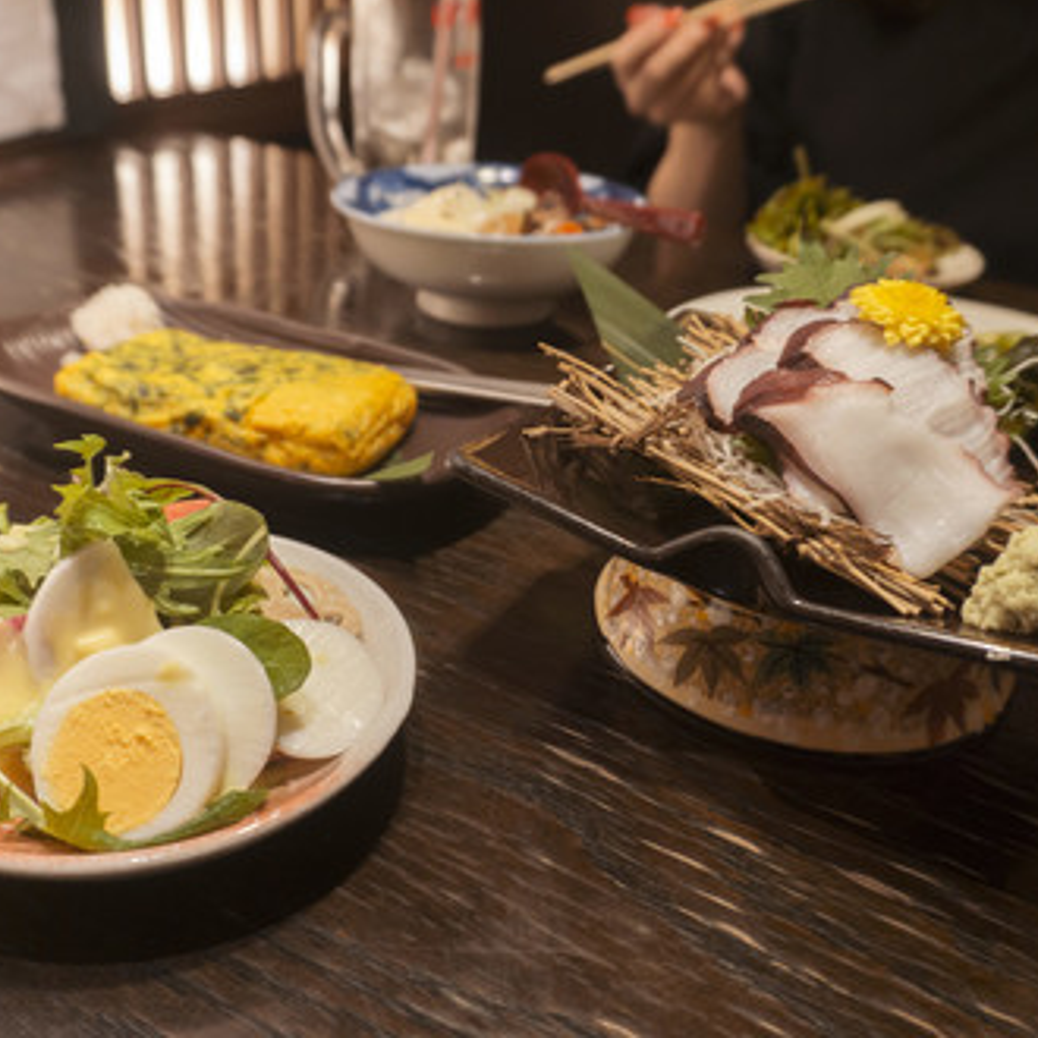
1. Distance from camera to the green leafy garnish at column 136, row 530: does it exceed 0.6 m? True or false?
False.
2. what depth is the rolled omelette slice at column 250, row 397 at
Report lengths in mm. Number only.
514
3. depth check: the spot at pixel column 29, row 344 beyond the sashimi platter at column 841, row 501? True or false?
True.
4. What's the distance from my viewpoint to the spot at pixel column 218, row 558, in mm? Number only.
384
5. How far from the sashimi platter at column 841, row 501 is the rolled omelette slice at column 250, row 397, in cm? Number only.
21.8
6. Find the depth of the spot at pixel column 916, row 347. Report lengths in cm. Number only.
39.3
